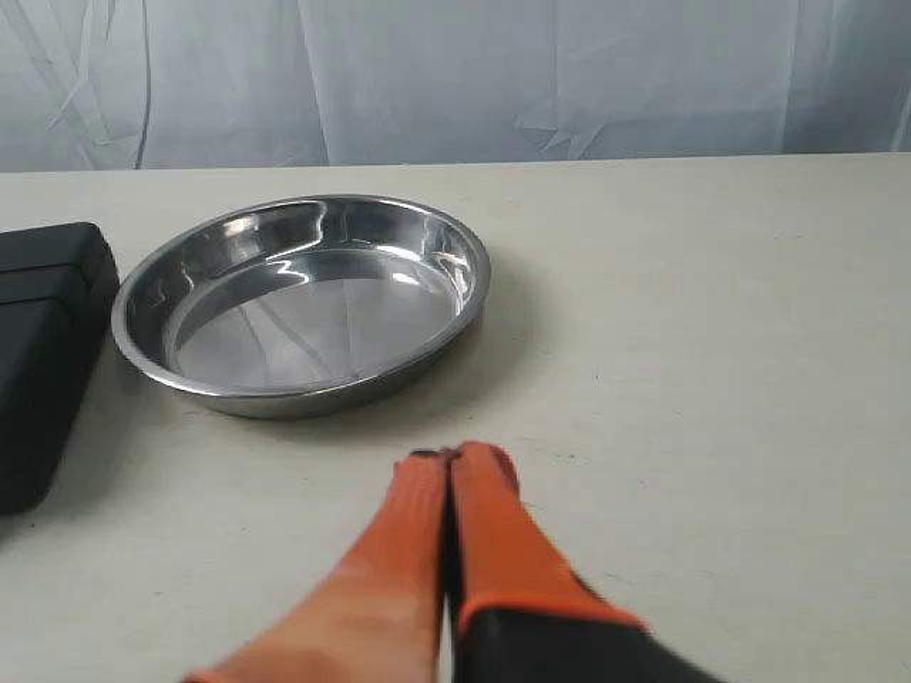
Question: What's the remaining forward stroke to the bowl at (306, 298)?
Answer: 37.2 centimetres along the approach axis.

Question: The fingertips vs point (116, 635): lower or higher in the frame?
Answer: The fingertips are higher in the frame.

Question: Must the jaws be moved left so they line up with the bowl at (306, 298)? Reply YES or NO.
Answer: YES

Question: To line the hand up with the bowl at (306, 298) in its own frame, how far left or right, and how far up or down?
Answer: The gripper should go 10.0 centimetres left and 9.4 centimetres down.

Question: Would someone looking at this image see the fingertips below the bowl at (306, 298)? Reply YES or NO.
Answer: YES.

